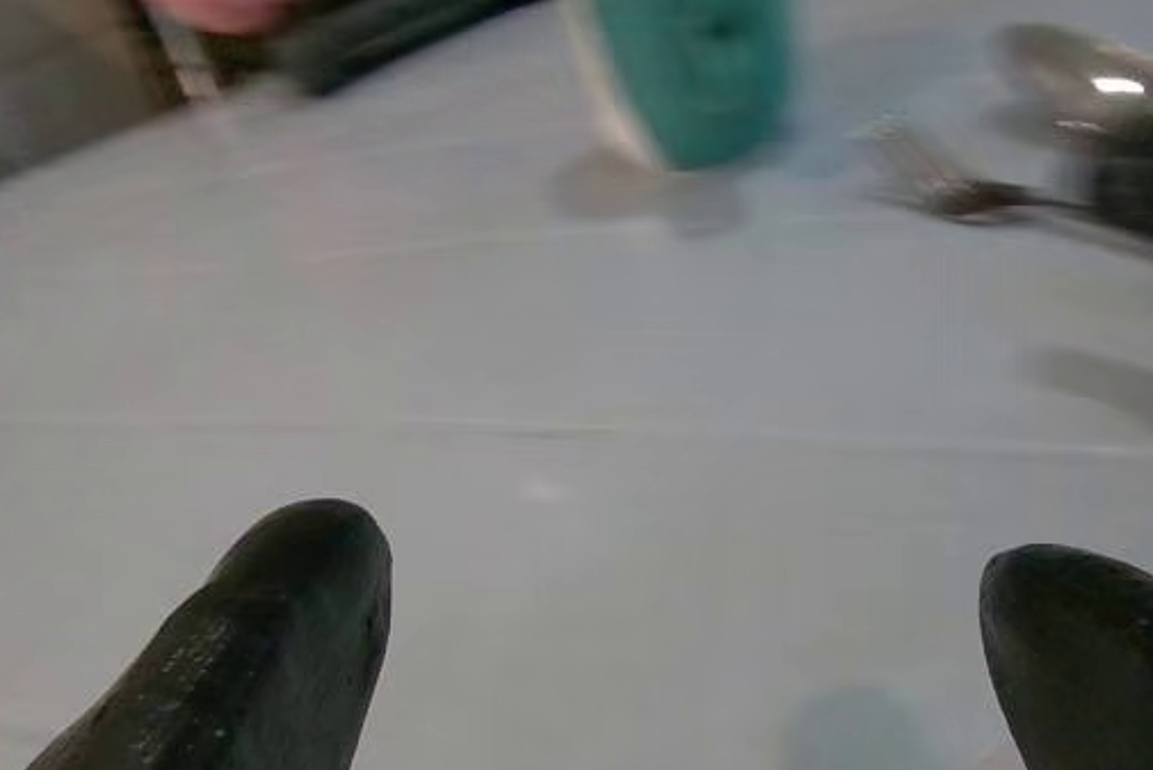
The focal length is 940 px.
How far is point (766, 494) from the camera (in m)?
0.20
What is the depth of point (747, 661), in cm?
17.0
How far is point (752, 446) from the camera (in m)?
0.22
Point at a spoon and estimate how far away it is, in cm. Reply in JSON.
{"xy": [1087, 83], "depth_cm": 27.5}
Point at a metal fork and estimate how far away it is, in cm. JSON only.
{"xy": [946, 188], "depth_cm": 26.8}
